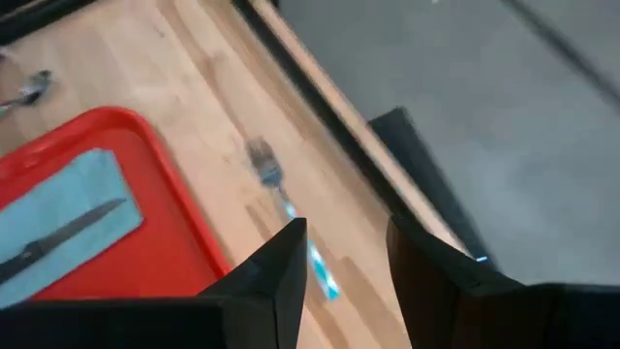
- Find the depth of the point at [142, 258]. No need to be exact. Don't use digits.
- thirty-six centimetres
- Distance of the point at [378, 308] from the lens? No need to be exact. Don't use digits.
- thirty-four centimetres
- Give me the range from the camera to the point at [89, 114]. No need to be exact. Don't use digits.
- forty centimetres
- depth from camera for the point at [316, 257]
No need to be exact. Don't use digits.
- thirty-six centimetres
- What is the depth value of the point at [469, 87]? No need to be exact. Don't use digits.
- one hundred forty-one centimetres
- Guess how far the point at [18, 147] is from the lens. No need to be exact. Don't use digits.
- thirty-nine centimetres
